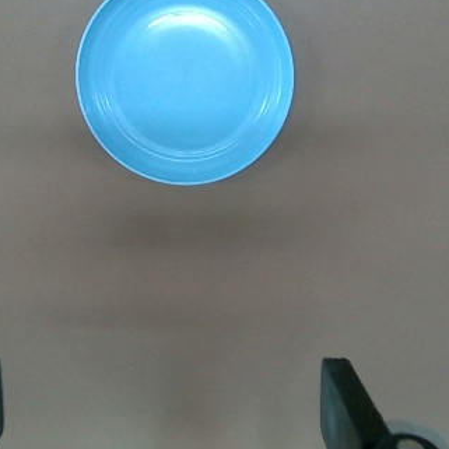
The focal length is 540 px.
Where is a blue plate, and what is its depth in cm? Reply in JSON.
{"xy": [185, 65], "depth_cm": 50.6}
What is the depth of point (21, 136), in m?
0.532
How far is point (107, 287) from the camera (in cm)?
57.4
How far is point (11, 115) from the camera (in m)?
0.526
